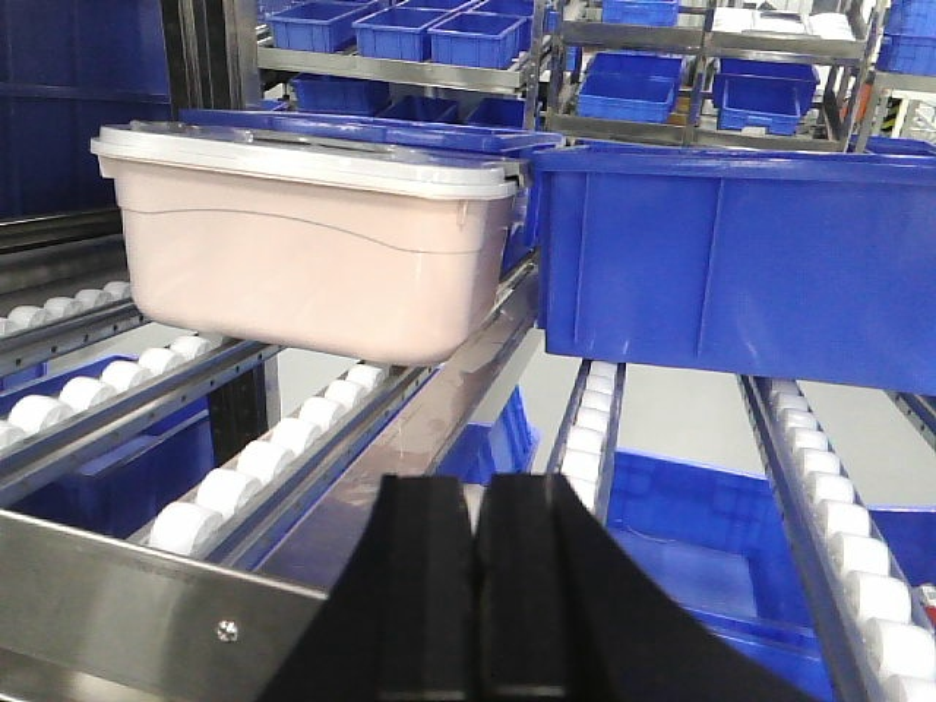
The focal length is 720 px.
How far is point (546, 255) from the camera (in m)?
0.592
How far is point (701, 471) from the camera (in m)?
1.213
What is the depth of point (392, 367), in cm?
55.2
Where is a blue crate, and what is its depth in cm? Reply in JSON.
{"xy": [731, 256], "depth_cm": 55.6}
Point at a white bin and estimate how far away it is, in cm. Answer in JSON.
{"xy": [307, 242], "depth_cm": 50.9}
